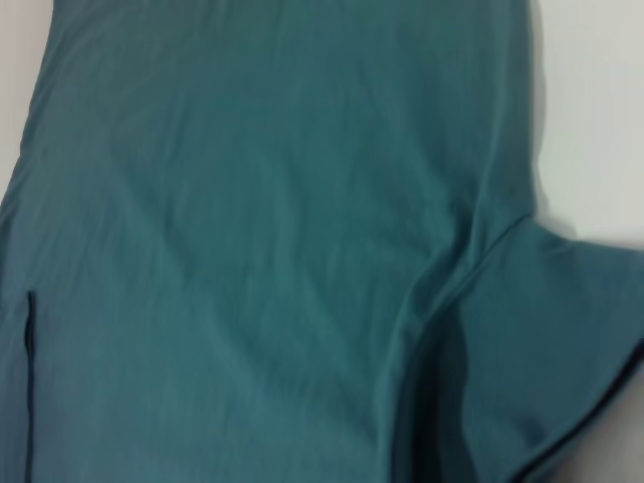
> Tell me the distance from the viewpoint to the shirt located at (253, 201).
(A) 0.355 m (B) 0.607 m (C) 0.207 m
(A)
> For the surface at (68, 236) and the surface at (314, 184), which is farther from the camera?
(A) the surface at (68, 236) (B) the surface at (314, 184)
(A)
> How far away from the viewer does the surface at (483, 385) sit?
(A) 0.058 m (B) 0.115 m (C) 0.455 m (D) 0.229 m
(D)
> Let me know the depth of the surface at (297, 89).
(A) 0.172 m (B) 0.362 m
(B)
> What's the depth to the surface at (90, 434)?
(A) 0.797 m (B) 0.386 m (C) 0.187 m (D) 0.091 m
(B)
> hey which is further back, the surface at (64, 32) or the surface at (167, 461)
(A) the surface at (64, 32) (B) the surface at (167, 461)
(A)
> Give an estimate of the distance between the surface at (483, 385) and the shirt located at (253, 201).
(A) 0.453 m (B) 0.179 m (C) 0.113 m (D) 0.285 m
(B)
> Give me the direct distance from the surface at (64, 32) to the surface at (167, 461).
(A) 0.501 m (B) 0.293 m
(A)
